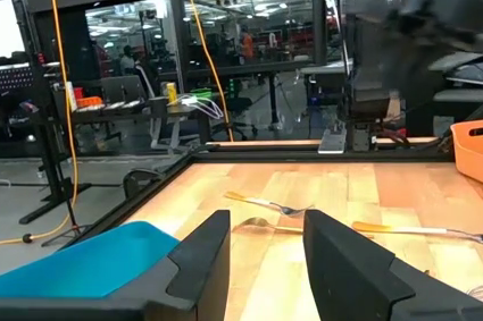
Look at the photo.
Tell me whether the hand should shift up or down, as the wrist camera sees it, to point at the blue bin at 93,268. That's a move down.
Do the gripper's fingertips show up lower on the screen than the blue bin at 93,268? No.
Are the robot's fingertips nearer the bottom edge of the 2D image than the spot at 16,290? No.
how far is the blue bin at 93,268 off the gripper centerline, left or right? From here, 17.0 centimetres to the left.
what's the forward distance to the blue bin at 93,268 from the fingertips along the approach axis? Around 25.8 centimetres to go.
